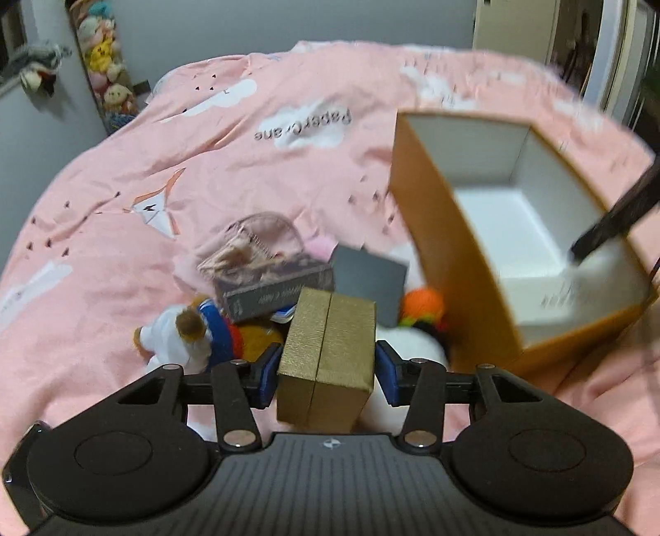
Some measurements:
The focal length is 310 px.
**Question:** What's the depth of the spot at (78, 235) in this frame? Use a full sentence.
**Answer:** Looking through the camera, the spot at (78, 235) is about 304 mm away.

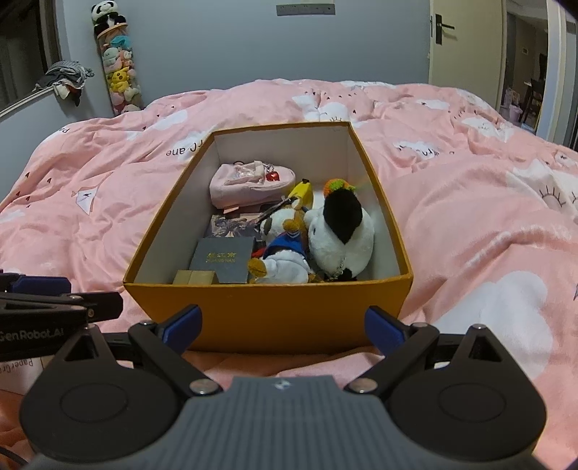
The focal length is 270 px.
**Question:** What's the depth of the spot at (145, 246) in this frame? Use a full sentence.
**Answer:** Looking through the camera, the spot at (145, 246) is about 216 mm away.

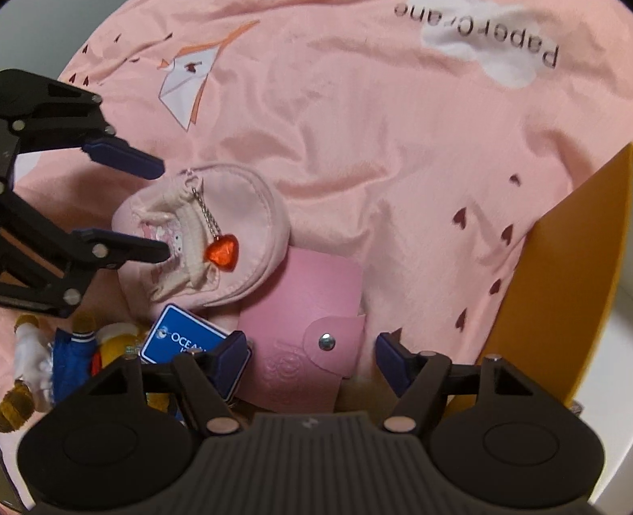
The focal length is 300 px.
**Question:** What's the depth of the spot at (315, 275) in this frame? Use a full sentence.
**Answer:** Looking through the camera, the spot at (315, 275) is about 176 mm away.

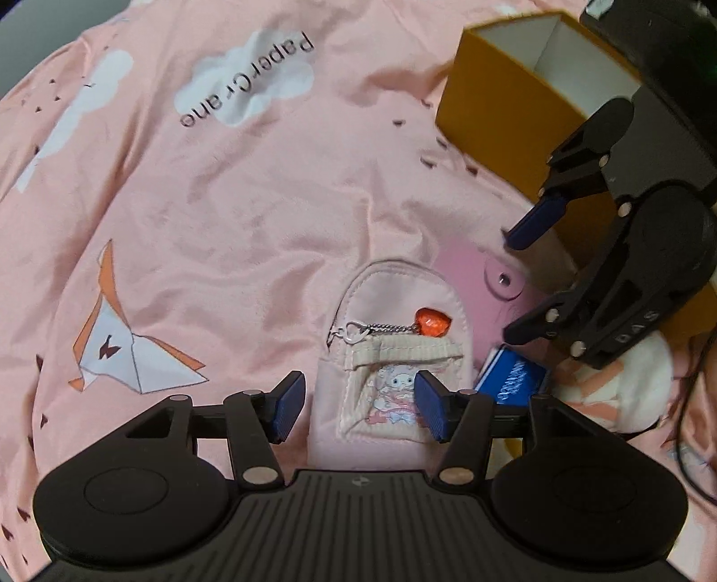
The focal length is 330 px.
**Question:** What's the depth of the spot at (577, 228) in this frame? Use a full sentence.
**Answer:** Looking through the camera, the spot at (577, 228) is about 226 mm away.

